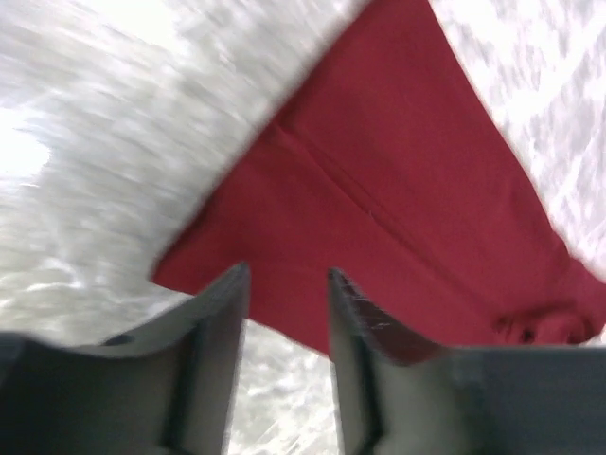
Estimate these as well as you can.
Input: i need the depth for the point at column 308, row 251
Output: Approximately 26.8 centimetres.
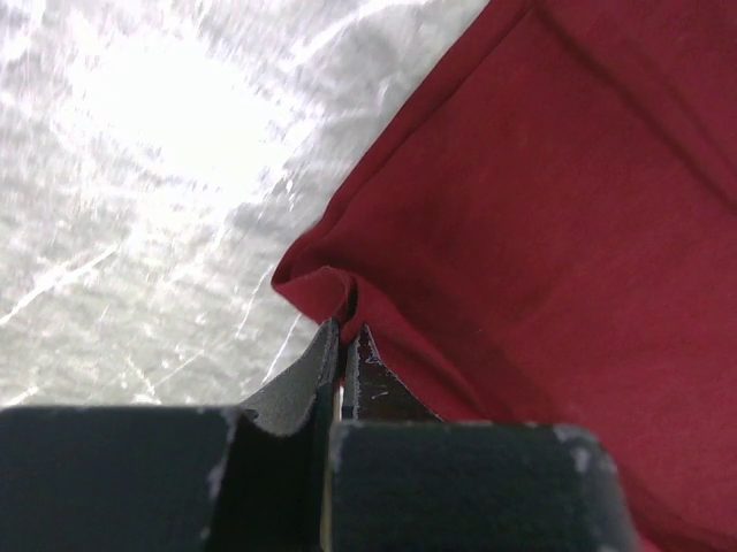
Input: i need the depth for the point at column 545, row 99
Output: Approximately 17.1 centimetres.
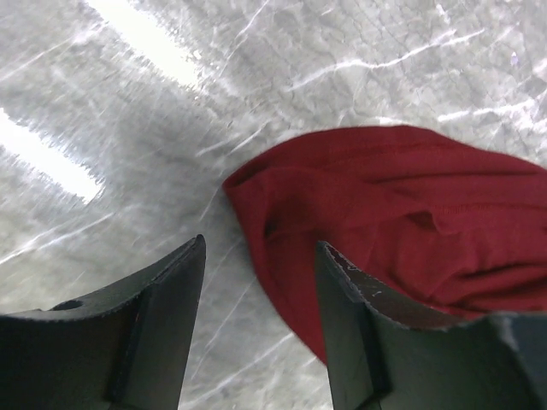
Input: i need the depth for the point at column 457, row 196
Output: Approximately 22.0 centimetres.
